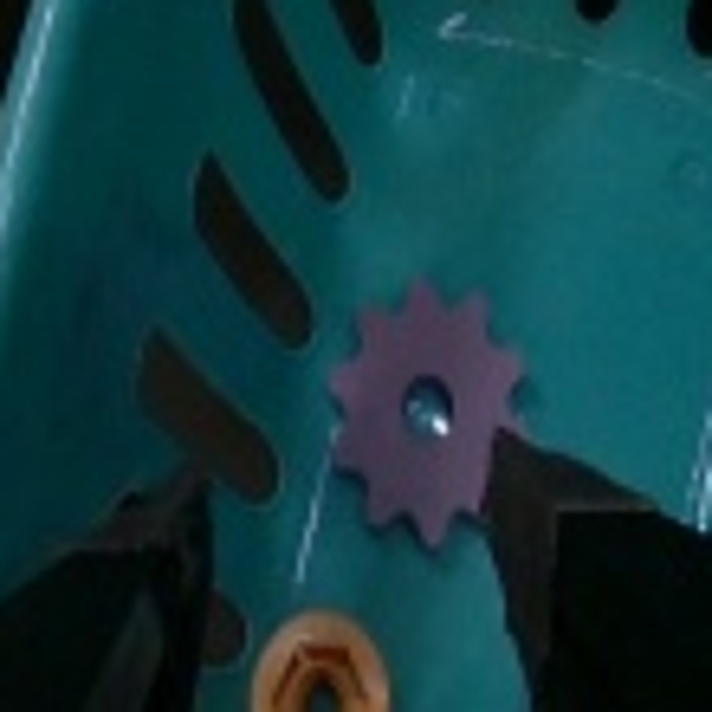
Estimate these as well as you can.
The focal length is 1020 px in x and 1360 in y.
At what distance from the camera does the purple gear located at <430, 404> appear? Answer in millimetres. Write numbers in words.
two hundred sixty-five millimetres
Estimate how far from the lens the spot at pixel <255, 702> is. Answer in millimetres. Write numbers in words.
two hundred forty millimetres
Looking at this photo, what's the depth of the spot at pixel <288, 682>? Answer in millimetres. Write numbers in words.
two hundred forty-one millimetres
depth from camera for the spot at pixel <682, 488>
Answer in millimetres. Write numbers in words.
two hundred fifty-nine millimetres
